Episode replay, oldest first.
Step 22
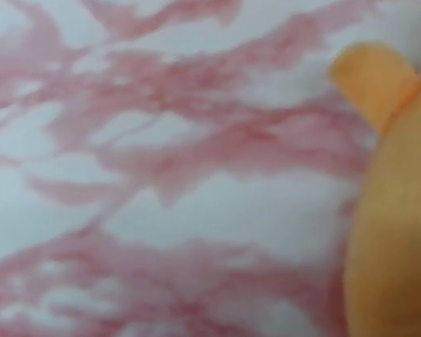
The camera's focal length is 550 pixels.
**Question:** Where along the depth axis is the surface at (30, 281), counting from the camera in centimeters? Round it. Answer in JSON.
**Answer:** {"answer_cm": 21}

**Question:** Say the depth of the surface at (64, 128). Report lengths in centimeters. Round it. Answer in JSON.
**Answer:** {"answer_cm": 26}

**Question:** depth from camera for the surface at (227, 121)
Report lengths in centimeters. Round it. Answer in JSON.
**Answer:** {"answer_cm": 26}

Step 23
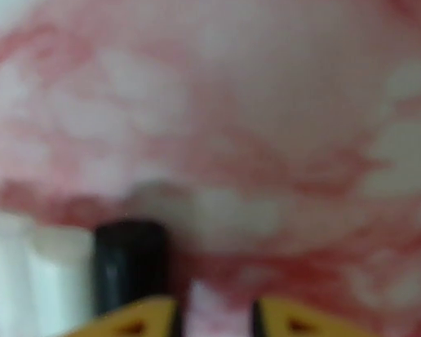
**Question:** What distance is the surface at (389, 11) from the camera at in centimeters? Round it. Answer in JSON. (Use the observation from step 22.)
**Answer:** {"answer_cm": 31}

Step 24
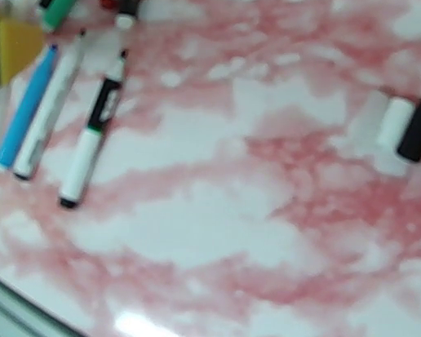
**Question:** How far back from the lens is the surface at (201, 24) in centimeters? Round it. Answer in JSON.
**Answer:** {"answer_cm": 40}

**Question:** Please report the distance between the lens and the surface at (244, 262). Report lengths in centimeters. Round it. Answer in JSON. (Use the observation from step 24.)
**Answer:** {"answer_cm": 35}

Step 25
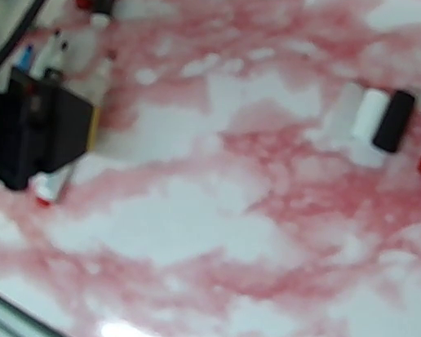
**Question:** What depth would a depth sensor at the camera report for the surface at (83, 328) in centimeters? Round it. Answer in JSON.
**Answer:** {"answer_cm": 38}

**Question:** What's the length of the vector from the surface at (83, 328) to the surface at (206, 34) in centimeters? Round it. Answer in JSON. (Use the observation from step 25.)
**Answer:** {"answer_cm": 24}

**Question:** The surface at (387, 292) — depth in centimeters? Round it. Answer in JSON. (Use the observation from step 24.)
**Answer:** {"answer_cm": 31}

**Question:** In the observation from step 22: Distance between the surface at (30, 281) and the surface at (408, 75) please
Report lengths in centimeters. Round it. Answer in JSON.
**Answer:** {"answer_cm": 17}

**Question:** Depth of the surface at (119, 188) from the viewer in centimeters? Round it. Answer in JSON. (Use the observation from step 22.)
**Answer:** {"answer_cm": 24}

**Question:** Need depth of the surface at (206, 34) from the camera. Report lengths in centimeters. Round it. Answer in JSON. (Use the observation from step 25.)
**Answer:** {"answer_cm": 39}

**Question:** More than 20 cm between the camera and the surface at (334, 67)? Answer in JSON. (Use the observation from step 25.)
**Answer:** {"answer": true}

